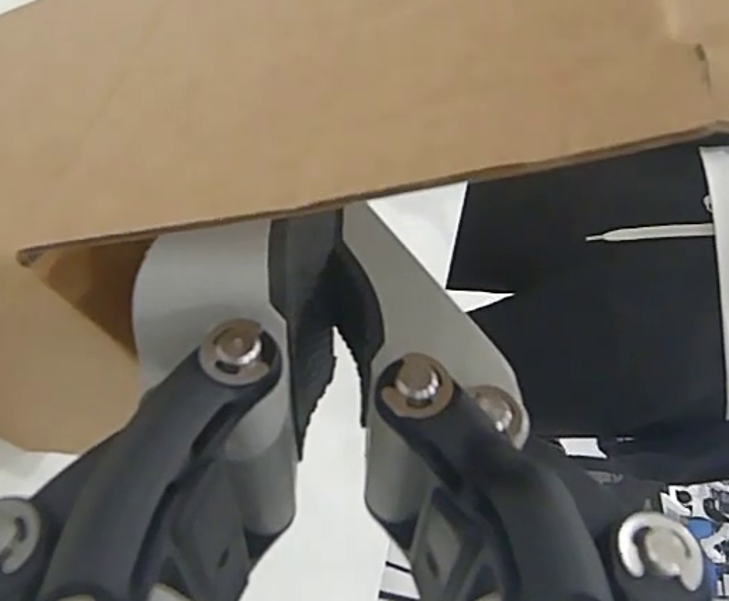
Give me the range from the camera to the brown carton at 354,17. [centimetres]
About 8.9 cm.
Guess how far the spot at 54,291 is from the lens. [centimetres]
About 9.7 cm.
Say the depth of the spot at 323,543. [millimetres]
About 320 mm.
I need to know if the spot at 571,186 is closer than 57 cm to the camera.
No.
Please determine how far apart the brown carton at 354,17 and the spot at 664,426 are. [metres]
About 0.783 m.
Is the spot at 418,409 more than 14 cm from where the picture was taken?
No.
